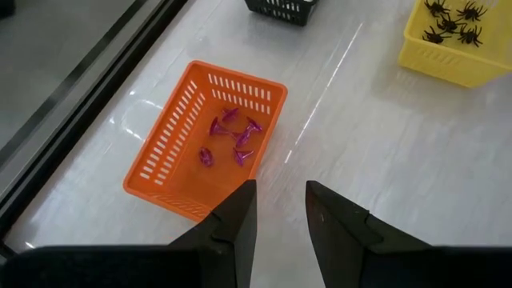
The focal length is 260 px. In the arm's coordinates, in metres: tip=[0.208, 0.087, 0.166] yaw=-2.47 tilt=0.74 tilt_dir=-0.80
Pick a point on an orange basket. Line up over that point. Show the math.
Orange basket: pixel (170, 179)
Spot straight below the gripper: (283, 228)
Offset right in the image ≈ -0.126 m
Offset up in the image ≈ 0.053 m
Image right, in the arm's axes = (cos(yaw), sin(yaw)) = (cos(-2.47), sin(-2.47)) = (-0.783, -0.622)
Image up, in the arm's axes = (-sin(yaw), cos(yaw)) = (0.622, -0.783)
Move = offset right × image right + offset up × image up = -0.126 × (-0.783, -0.622) + 0.053 × (0.622, -0.783) = (0.132, 0.037) m
Target = tip + move = (0.208, 0.087) + (0.132, 0.037) = (0.340, 0.124) m
Distance to move = √(0.132² + 0.037²) = 0.137 m
Lined up before the move (within 0.02 m)? 0.137 ≥ 0.02, so no
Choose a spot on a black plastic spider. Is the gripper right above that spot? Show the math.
Black plastic spider: pixel (472, 12)
Spot straight below the gripper: (283, 228)
Offset right in the image ≈ 0.252 m
Offset up in the image ≈ 0.263 m
Image right, in the arm's axes = (cos(yaw), sin(yaw)) = (cos(-2.47), sin(-2.47)) = (-0.783, -0.622)
Image up, in the arm's axes = (-sin(yaw), cos(yaw)) = (0.622, -0.783)
Move = offset right × image right + offset up × image up = 0.252 × (-0.783, -0.622) + 0.263 × (0.622, -0.783) = (-0.034, -0.363) m
Target = tip + move = (0.208, 0.087) + (-0.034, -0.363) = (0.174, -0.276) m
Distance to move = √((-0.034)² + (-0.363)²) = 0.365 m
Lined up (within 0.02 m)? 0.365 ≥ 0.02, so no
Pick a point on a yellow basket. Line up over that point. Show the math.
Yellow basket: pixel (454, 61)
Spot straight below the gripper: (283, 228)
Offset right in the image ≈ 0.184 m
Offset up in the image ≈ 0.161 m
Image right, in the arm's axes = (cos(yaw), sin(yaw)) = (cos(-2.47), sin(-2.47)) = (-0.783, -0.622)
Image up, in the arm's axes = (-sin(yaw), cos(yaw)) = (0.622, -0.783)
Move = offset right × image right + offset up × image up = 0.184 × (-0.783, -0.622) + 0.161 × (0.622, -0.783) = (-0.044, -0.241) m
Target = tip + move = (0.208, 0.087) + (-0.044, -0.241) = (0.164, -0.154) m
Distance to move = √((-0.044)² + (-0.241)²) = 0.245 m
Lined up before the move (within 0.02 m)? 0.245 ≥ 0.02, so no
